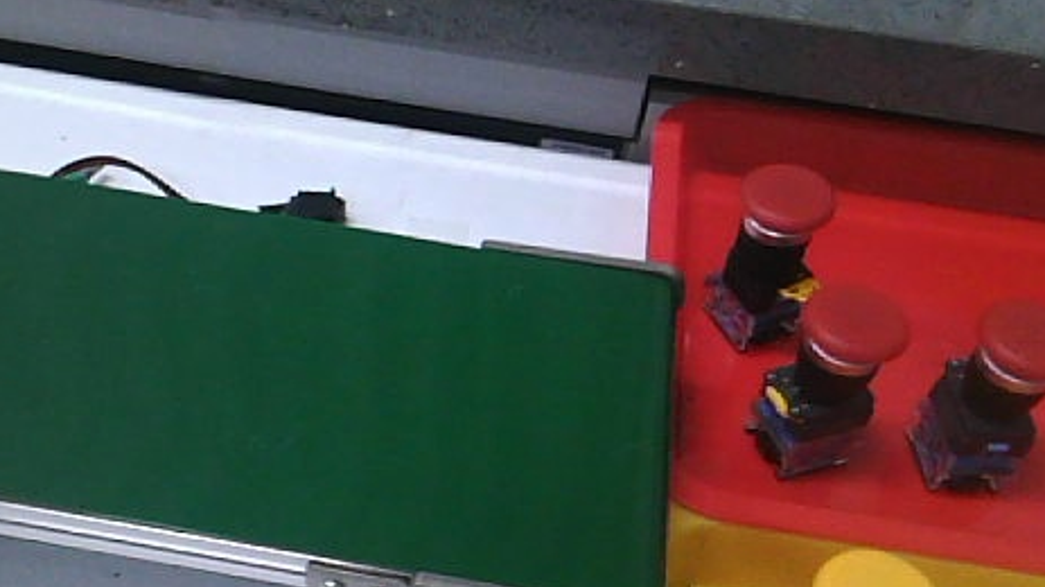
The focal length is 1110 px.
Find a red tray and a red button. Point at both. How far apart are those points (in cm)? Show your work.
Red tray: pixel (953, 220), depth ≈ 55.8 cm
Red button: pixel (788, 202), depth ≈ 44.4 cm
Gap in the image plane ≈ 12.1 cm
Depth gap = 55.8 - 44.4 = 11.4 cm
Distance = √(gap in the image plane² + depth gap²) = √(12.1² + 11.4²) = 16.6 cm
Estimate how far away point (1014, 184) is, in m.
0.55
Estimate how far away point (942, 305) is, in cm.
52.1
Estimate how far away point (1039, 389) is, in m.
0.40
